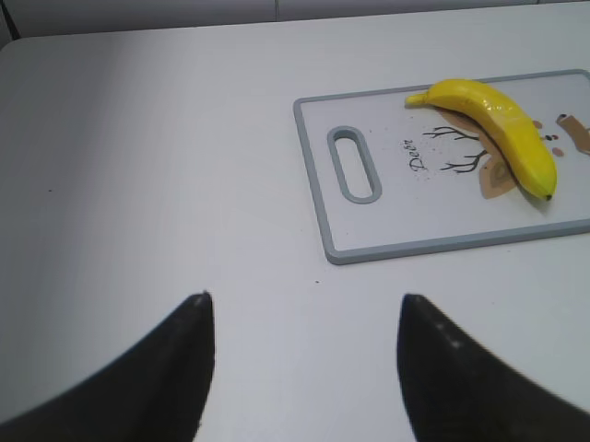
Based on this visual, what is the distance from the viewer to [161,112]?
0.552 meters

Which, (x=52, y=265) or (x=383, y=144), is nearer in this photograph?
(x=52, y=265)

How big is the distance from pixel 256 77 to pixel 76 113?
0.226 m

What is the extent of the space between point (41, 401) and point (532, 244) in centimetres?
43.0

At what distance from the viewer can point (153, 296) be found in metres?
0.390

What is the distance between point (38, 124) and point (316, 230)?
364mm

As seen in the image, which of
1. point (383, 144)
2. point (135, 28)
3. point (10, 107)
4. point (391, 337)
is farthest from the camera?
point (135, 28)

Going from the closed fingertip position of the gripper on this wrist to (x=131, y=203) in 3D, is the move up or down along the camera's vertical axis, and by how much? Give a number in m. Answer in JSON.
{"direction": "up", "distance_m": 0.038}

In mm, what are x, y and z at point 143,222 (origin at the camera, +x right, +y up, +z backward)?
(-148, -16, -443)

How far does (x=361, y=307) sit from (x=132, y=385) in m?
0.313

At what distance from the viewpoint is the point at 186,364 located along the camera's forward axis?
4.02 inches

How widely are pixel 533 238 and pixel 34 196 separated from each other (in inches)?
19.30

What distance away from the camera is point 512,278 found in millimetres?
394

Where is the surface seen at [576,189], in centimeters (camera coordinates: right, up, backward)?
(28.0, 1.7, -45.6)

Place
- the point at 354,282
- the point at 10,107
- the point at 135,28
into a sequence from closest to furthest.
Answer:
the point at 354,282 < the point at 10,107 < the point at 135,28

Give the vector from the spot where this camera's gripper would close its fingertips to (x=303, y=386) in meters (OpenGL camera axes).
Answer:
(0.004, -0.099, -0.219)

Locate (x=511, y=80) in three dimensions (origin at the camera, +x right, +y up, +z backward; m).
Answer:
(0.272, 0.158, -0.576)

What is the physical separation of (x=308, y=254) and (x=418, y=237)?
0.105 metres

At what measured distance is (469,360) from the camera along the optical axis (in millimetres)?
92

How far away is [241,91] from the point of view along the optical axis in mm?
576

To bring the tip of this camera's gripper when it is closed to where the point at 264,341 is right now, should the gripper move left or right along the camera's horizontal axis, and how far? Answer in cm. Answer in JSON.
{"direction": "left", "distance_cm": 2.7}

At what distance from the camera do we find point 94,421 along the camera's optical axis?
0.069 metres

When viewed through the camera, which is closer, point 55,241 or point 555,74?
point 55,241

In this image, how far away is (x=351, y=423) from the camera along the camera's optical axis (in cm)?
32.2

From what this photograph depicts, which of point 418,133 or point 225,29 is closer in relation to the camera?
point 418,133

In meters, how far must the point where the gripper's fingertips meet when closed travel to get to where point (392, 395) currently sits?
0.247

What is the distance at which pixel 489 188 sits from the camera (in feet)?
1.504
